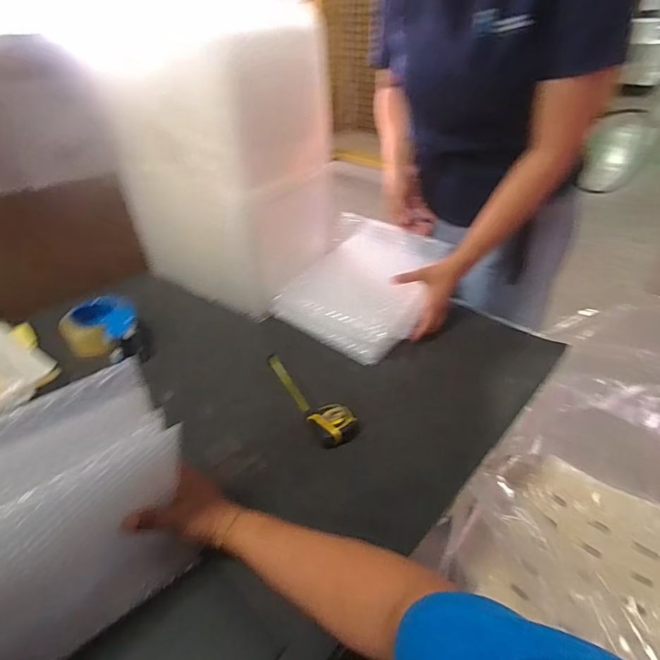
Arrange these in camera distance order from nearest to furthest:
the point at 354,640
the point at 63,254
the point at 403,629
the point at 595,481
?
the point at 403,629, the point at 354,640, the point at 595,481, the point at 63,254

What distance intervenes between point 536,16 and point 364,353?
518mm

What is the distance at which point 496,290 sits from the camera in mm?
825

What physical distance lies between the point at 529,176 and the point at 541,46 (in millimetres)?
167

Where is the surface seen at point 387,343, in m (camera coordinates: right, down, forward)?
(0.096, 0.022, 0.708)

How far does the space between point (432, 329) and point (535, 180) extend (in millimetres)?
285

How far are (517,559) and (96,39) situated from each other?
191.9cm

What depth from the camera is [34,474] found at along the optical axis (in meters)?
0.34

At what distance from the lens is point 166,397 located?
662 millimetres

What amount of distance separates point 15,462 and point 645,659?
25.58 inches

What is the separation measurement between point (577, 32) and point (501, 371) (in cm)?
47.7

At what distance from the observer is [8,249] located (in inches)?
33.32

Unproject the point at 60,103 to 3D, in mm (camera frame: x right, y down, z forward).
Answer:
(-502, -422, 792)

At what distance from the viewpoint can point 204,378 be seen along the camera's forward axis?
2.275ft

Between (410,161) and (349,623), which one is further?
(410,161)

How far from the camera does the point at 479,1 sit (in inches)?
22.79

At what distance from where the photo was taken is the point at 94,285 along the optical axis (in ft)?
3.17

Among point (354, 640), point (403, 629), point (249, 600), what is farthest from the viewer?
point (249, 600)

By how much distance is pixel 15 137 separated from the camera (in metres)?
0.78

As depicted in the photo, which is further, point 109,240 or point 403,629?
point 109,240

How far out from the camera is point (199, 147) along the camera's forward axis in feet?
2.16

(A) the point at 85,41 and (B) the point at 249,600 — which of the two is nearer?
(B) the point at 249,600

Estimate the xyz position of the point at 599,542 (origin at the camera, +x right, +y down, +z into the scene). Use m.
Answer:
(0.473, 0.374, 0.749)
